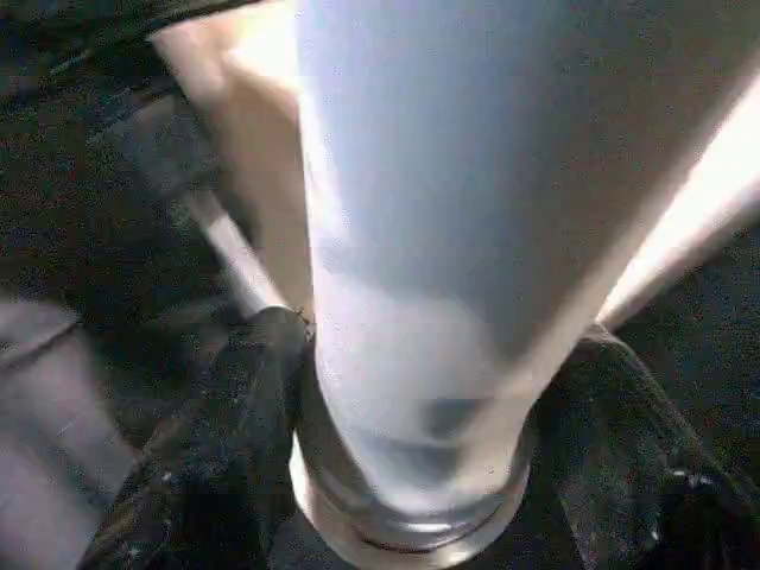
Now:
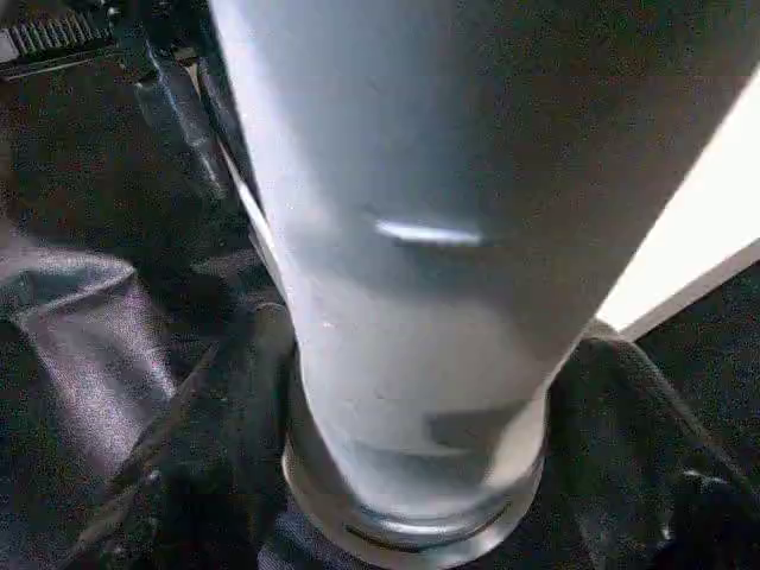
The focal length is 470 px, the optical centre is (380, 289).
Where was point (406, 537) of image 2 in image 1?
moved
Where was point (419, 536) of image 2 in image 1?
moved
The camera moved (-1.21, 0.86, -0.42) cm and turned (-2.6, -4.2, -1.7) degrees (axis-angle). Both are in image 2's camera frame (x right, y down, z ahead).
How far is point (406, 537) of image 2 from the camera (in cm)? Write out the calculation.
Match in image 1: it moved, so can't triangulate
Depth ~ 9.1 cm
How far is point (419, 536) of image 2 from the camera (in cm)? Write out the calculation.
Match in image 1: it moved, so can't triangulate
Depth ~ 9.1 cm
